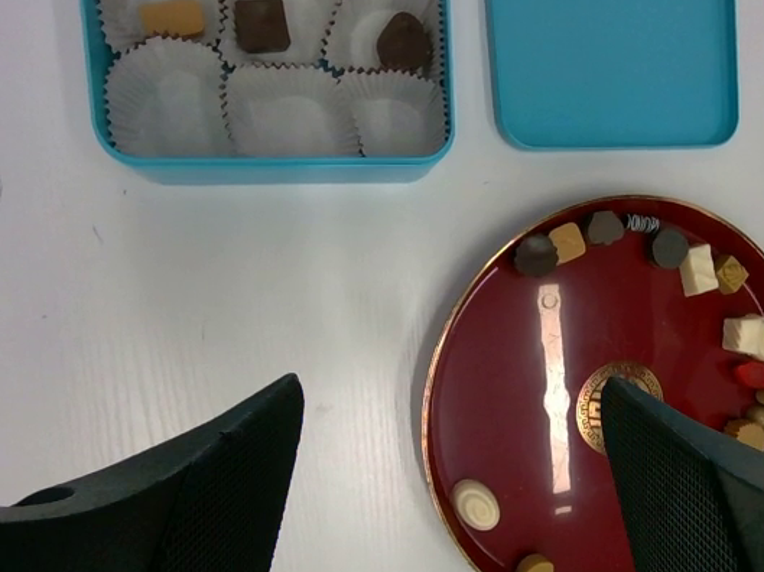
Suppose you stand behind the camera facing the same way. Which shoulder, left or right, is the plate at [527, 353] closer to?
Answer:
right
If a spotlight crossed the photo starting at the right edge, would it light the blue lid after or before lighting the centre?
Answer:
before
